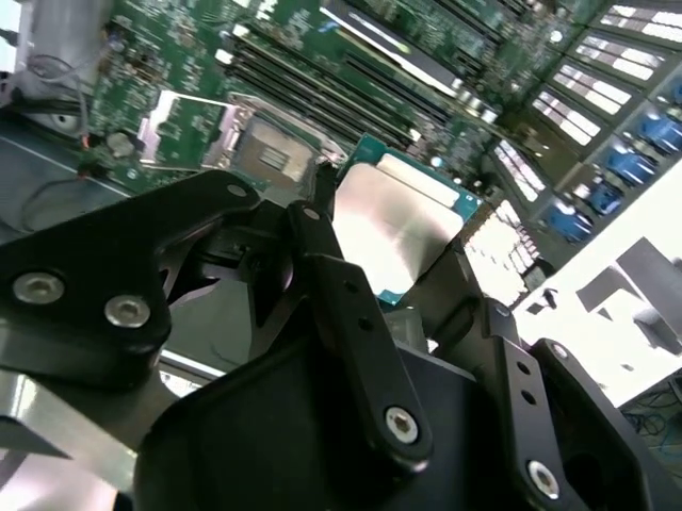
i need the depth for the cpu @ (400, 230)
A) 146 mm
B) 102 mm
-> A
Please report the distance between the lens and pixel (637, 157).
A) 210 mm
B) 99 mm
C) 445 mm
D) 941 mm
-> A
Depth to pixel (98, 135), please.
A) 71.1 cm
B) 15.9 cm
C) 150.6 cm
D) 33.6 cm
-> D
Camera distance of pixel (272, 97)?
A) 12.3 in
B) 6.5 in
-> A
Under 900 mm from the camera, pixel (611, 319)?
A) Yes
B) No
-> A
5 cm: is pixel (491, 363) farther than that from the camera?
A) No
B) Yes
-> B
